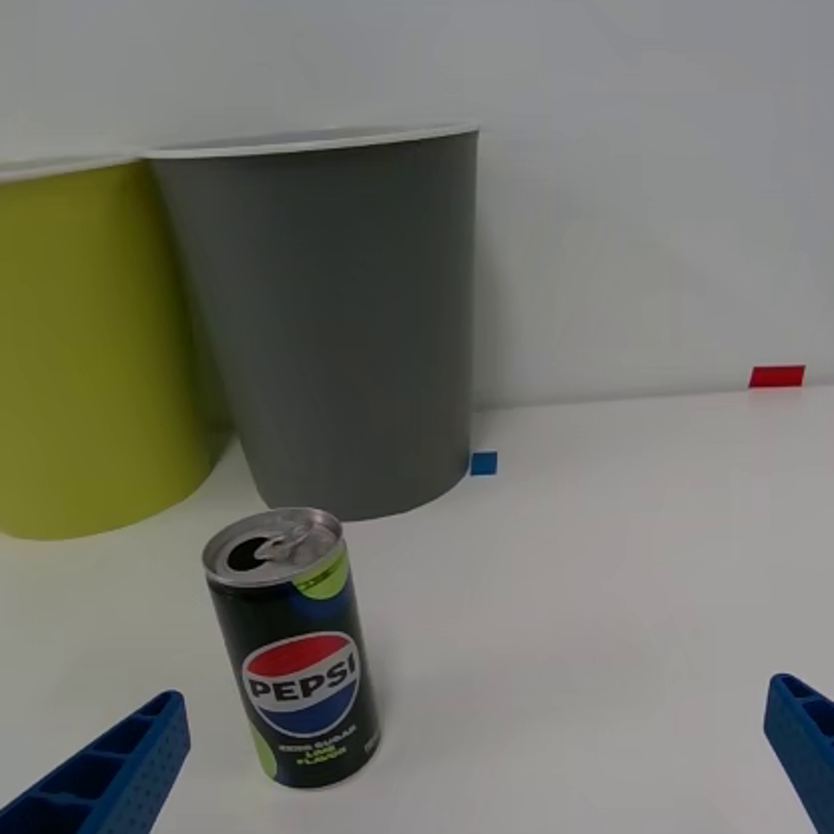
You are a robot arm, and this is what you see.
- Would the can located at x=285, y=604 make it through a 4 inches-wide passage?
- yes
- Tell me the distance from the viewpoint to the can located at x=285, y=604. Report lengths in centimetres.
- 27.5 centimetres
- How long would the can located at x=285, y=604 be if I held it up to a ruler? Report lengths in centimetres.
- 11.2 centimetres
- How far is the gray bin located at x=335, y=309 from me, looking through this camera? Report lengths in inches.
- 17.4 inches
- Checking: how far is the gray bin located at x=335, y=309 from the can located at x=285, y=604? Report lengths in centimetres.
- 21.8 centimetres
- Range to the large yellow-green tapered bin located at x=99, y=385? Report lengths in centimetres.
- 49.0 centimetres
